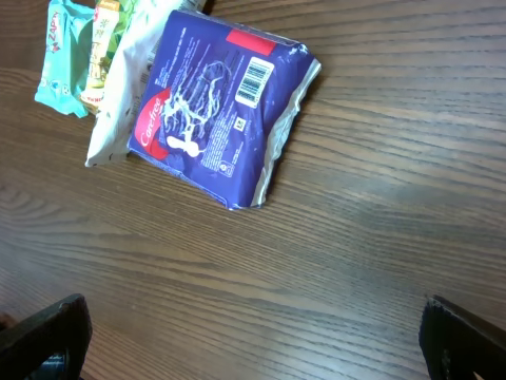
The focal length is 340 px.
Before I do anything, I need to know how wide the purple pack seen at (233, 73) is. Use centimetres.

about 12.4 centimetres

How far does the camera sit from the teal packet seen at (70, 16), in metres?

about 0.352 metres

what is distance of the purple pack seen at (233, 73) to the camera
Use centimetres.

about 24.6 centimetres

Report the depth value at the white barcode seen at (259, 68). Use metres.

about 0.238 metres

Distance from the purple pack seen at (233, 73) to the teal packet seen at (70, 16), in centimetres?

about 22.7 centimetres

